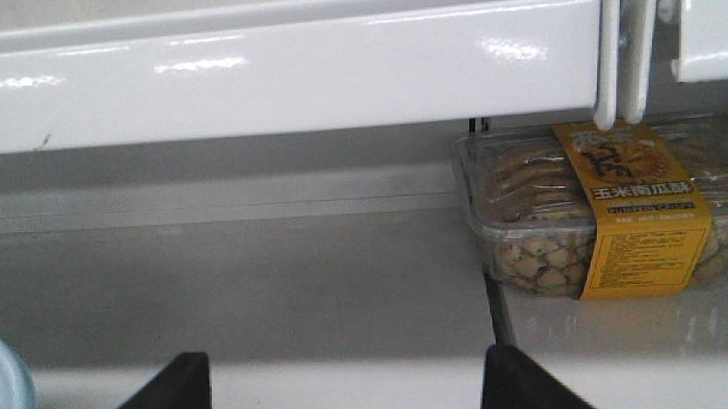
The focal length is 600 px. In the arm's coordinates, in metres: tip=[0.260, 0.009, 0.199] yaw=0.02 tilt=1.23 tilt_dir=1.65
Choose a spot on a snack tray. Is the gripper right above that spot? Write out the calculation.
Snack tray: pixel (585, 212)
Spot straight below the gripper: below the image
Gap right in the image: about 0.146 m
Gap up in the image: about 0.259 m
Image right, in the arm's axes = (cos(yaw), sin(yaw)) = (cos(0.02), sin(0.02)) = (1.000, 0.020)
Image up, in the arm's axes = (-sin(yaw), cos(yaw)) = (-0.020, 1.000)
Move = gap right * image right + gap up * image up = 0.146 * (1.000, 0.020) + 0.259 * (-0.020, 1.000) = (0.141, 0.262) m
New position = tip + move = (0.260, 0.009) + (0.141, 0.262) = (0.401, 0.271) m
Length of the move = sqrt(0.141^2 + 0.262^2) = 0.298 m
Lined up (within 0.02 m)? 0.298 >= 0.02, so no
